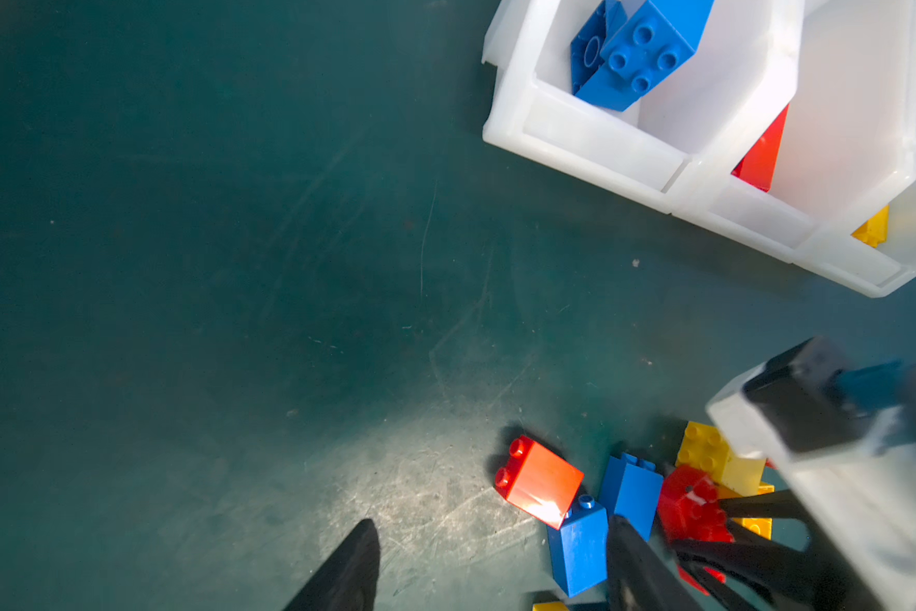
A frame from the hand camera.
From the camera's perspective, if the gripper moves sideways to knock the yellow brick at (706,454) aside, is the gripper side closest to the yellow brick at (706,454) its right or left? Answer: right
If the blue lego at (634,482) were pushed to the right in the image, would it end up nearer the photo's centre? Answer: no
